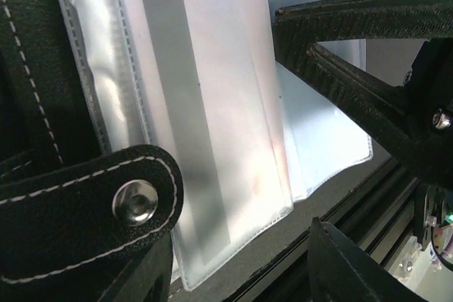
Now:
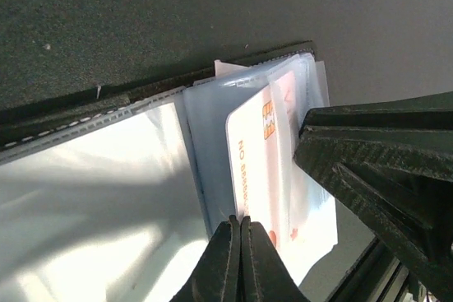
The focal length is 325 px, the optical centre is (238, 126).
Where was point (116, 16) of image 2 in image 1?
out of view
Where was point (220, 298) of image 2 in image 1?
on the gripper
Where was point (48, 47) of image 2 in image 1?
out of view
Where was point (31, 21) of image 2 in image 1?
out of view
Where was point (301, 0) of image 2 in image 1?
out of view
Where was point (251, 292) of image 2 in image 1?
on the gripper
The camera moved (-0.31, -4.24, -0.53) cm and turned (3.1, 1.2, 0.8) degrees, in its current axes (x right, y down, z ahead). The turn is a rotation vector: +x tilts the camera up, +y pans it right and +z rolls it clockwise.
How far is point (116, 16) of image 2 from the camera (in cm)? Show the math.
Same point in image 1: out of view, so can't triangulate
Depth by eye ≈ 8.3 cm
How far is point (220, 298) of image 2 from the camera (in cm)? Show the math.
Same point in image 1: it moves with the camera, so can't triangulate
Depth by eye ≈ 5.6 cm
